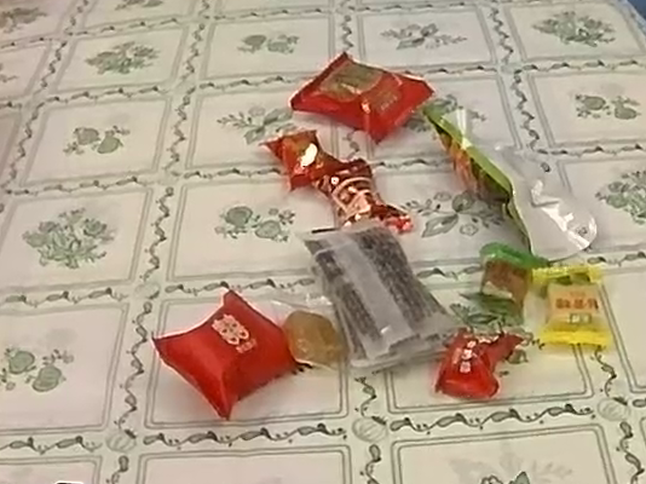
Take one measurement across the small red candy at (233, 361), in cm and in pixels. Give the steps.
Actual size ≈ 3.4 cm
Opposite edges: (206, 321), (253, 390)
Size in pixels = √((253 - 206)² + (390 - 321)²) = 83 px
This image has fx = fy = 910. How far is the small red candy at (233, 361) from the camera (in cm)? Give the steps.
Distance = focal length · actual size / size in pixels = 910 · 3.4 / 83 = 37.3 cm
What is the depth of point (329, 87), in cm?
50.9
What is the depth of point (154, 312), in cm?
41.3
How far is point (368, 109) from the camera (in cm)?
49.4
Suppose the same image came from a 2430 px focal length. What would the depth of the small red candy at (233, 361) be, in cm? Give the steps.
Distance = focal length · actual size / size in pixels = 2430 · 3.4 / 83 = 99.5 cm
